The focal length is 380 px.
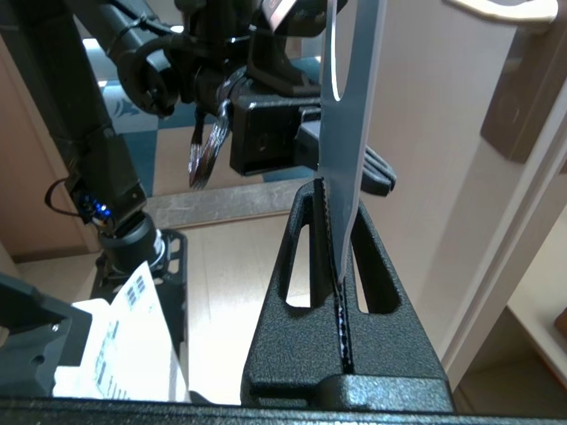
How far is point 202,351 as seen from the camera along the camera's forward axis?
121.5cm

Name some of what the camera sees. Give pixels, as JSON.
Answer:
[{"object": "sign", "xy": [344, 135]}, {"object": "door handle", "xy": [506, 12]}]

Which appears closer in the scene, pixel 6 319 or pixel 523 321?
pixel 6 319

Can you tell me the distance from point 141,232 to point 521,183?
1.764 feet

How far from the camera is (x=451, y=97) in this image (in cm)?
55.8

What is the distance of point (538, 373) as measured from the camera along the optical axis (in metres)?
0.976

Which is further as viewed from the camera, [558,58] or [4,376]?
[558,58]

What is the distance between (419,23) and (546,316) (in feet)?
1.955

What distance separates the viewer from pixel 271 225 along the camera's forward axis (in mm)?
1636

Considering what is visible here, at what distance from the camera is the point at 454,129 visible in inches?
22.03

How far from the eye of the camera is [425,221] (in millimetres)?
672

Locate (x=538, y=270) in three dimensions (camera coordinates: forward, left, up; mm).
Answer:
(809, -552, -125)

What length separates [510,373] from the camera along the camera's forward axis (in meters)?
0.988

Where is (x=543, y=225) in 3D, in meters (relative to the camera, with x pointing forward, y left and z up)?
(0.446, -0.310, -0.015)

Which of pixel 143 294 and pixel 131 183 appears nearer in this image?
pixel 143 294

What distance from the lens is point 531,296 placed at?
0.758m

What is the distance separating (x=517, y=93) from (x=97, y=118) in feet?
1.606

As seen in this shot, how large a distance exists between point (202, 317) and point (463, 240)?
0.986 m
